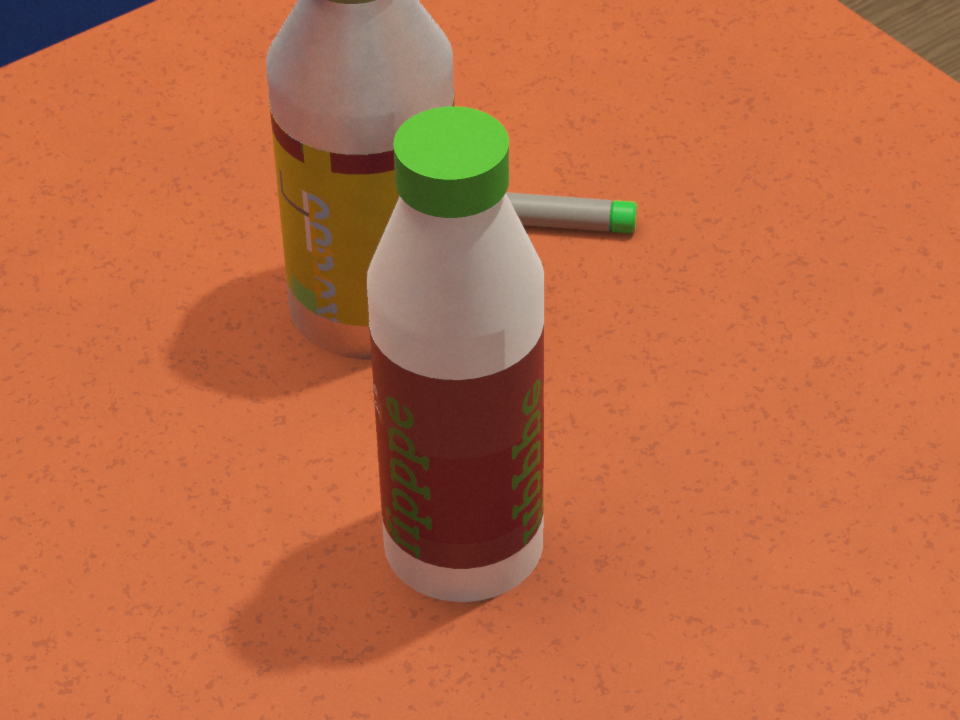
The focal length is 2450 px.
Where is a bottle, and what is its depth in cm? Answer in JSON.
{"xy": [458, 364], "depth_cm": 65.9}
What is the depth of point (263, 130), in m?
0.889
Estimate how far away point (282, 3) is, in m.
0.944
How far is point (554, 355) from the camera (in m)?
0.803
